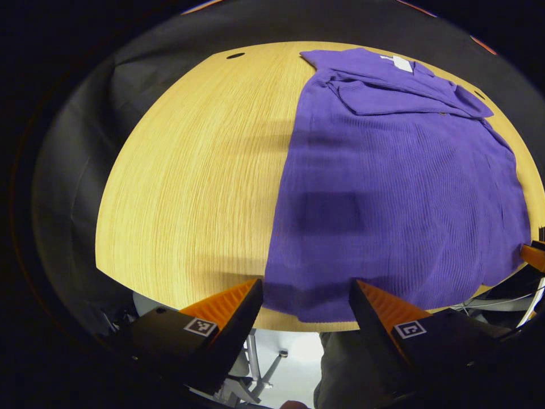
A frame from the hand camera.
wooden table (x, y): column 192, row 170
